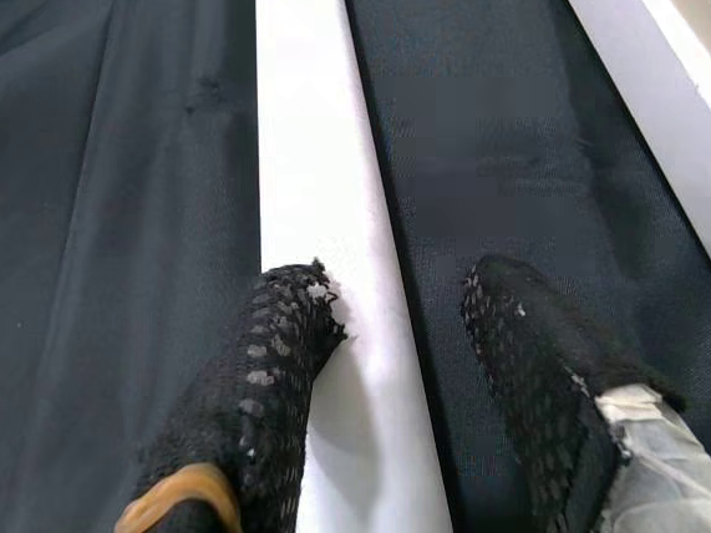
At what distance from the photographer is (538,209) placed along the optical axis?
126mm

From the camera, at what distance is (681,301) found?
0.111 m

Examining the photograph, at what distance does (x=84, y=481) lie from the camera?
12.5 cm

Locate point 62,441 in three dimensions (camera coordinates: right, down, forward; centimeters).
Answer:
(-7.6, 4.5, 13.1)

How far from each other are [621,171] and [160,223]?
128mm

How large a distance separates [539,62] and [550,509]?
0.122 metres

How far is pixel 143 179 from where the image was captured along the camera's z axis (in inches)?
6.17

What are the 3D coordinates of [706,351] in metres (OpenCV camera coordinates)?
(0.075, 0.018, 0.106)

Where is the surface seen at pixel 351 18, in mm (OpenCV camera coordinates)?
(-1, -84, 166)

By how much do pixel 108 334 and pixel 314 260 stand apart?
6.9 centimetres

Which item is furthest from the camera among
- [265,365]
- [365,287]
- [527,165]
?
[527,165]

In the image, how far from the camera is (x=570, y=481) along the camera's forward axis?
63 mm

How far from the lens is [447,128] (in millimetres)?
142

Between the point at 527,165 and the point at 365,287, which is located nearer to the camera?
the point at 365,287

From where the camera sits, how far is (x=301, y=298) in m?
0.090

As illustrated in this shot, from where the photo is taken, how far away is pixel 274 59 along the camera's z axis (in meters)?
0.141

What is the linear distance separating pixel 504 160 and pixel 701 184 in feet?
0.148

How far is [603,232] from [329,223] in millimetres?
66

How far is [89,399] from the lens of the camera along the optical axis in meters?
0.133

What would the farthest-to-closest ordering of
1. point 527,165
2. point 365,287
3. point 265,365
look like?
1. point 527,165
2. point 365,287
3. point 265,365

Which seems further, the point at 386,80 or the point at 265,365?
the point at 386,80
